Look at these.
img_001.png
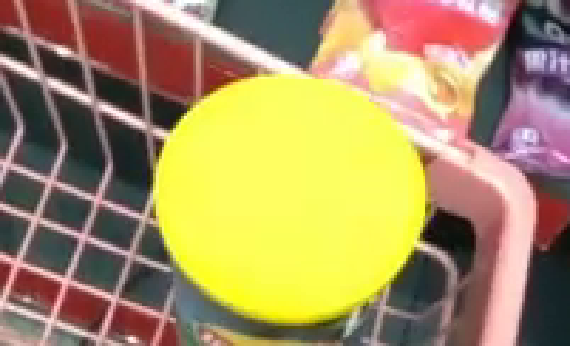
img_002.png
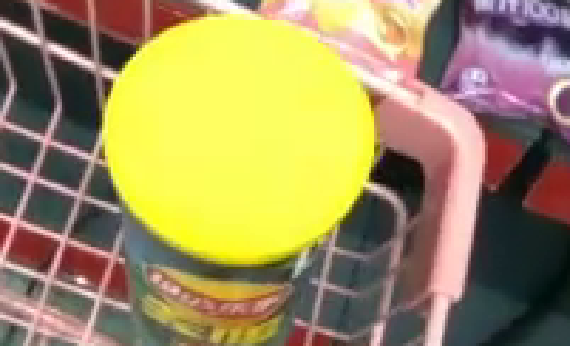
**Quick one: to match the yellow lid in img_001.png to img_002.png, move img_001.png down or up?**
up

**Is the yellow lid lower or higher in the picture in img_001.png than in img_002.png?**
lower

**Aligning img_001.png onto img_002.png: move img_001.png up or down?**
up

